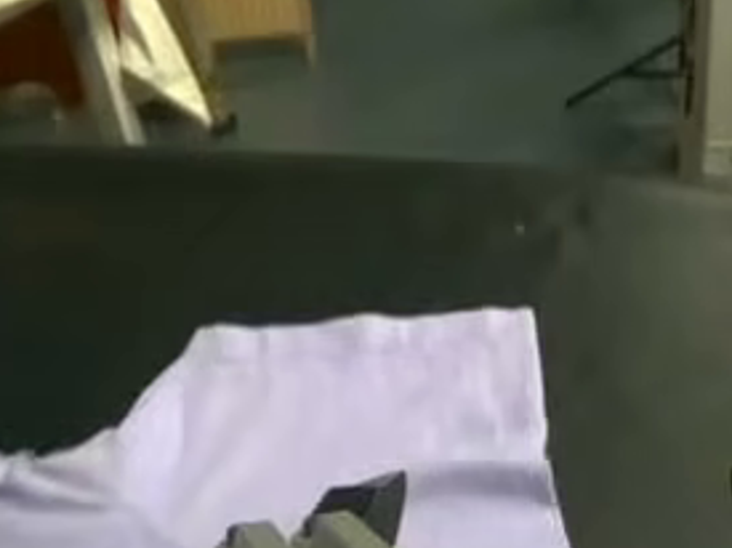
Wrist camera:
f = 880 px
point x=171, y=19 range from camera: 2.24 m.
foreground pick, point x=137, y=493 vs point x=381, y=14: Point x=137, y=493.
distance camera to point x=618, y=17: 2.82 m.
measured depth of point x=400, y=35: 2.90 m.
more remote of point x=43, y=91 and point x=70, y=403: Point x=43, y=91.
